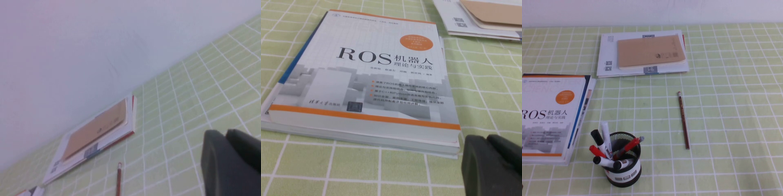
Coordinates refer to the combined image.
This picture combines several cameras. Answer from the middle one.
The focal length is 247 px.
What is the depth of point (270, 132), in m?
0.266
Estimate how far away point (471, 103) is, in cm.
31.4
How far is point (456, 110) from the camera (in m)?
0.301
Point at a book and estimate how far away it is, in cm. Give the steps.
Pixel: (379, 74)
Opposite edges: (288, 67), (451, 91)
Size in pixels = sqrt((451 - 288)**2 + (91 - 67)**2) = 165 px
Physical size ~ 20.1 cm
Distance = focal length * physical size / size in pixels = 247 * 20.1 / 165 = 30.1 cm
